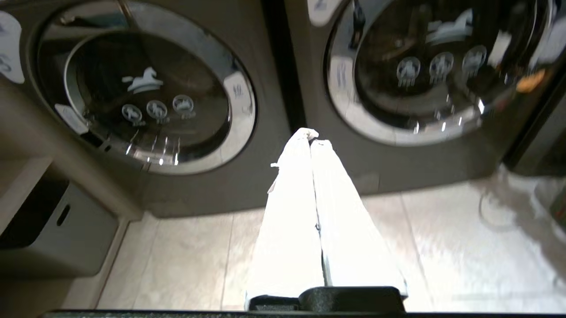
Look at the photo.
distant one of the surface at (191,259), the solid grey bin at (52,233): The surface at (191,259)
the surface at (332,116) camera range: 82.3 cm
spatial distance the surface at (302,110) to the solid grey bin at (52,233): 89.9 cm
d(the surface at (191,259), the surface at (533,40)): 122.5 cm
closer to camera (the surface at (302,110) vs the surface at (237,176)): The surface at (302,110)
